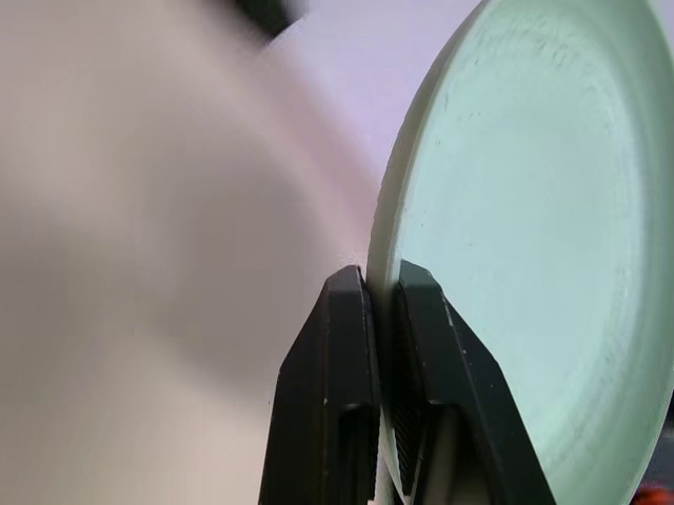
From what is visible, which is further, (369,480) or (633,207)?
(633,207)

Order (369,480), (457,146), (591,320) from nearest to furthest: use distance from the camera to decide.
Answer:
(369,480) → (457,146) → (591,320)

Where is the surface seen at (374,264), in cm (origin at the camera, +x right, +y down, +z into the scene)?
(0.8, 0.2, 8.1)

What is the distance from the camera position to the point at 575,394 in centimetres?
17.0

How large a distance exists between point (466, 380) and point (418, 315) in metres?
0.013

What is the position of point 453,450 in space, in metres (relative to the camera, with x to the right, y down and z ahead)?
(0.018, 0.030, 0.062)

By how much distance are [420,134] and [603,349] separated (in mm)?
155

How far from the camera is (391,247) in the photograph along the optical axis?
7.8cm

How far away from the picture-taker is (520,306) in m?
0.142

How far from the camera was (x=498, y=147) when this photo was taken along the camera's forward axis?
0.429 ft

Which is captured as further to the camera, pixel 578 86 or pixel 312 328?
pixel 578 86

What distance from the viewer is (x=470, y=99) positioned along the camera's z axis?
12.3 cm

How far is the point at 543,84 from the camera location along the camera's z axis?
0.141 m

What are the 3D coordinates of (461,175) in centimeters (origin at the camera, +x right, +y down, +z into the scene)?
(3.8, -2.3, 12.2)

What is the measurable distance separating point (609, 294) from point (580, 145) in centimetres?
6.8

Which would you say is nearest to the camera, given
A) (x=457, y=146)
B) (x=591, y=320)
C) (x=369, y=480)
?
(x=369, y=480)

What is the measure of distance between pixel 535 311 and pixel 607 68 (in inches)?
3.91

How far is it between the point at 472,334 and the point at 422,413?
1.7 cm

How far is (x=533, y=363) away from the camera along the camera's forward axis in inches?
6.03

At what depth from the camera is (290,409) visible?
0.062 m

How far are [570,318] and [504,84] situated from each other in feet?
0.311

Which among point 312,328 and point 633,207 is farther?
point 633,207

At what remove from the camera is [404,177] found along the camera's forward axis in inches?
3.12
